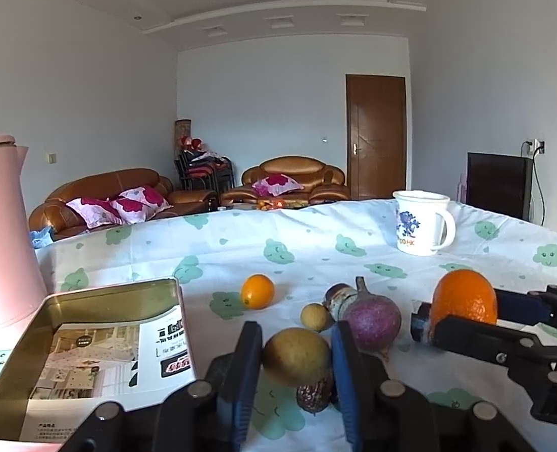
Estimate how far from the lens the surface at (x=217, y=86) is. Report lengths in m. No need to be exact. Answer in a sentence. The camera is 4.4 m from the surface at (x=217, y=86).
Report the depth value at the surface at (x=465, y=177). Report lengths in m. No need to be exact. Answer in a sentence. The surface at (x=465, y=177) sits about 2.0 m away.
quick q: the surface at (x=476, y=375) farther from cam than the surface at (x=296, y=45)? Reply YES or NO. NO
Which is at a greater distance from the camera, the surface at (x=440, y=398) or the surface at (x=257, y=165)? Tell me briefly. Looks like the surface at (x=257, y=165).
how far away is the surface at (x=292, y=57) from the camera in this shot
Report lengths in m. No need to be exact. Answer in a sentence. It's about 4.1 m away.
